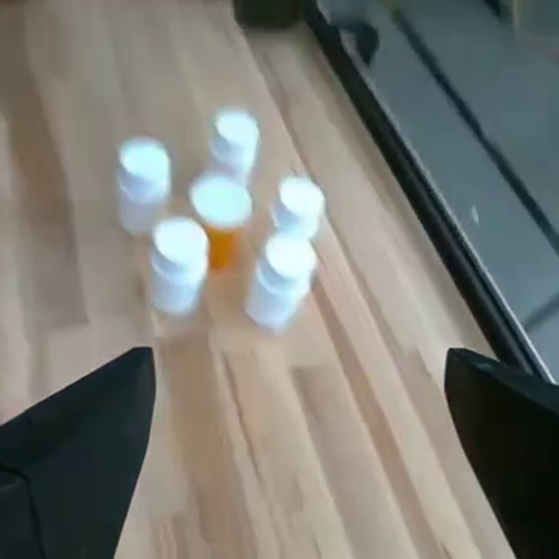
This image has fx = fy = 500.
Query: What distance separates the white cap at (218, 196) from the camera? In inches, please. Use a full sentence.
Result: The white cap at (218, 196) is at a depth of 14.4 inches.
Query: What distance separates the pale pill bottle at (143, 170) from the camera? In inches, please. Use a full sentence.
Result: The pale pill bottle at (143, 170) is at a depth of 14.1 inches.
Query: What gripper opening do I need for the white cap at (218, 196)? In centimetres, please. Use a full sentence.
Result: From the image, the width of the white cap at (218, 196) is estimated at 4.6 centimetres.
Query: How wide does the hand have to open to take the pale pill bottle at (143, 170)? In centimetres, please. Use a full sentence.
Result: The pale pill bottle at (143, 170) measures 3.7 centimetres across.
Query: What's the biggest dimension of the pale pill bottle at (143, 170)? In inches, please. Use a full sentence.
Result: A ruler laid along the pale pill bottle at (143, 170) would read about 3.0 inches.
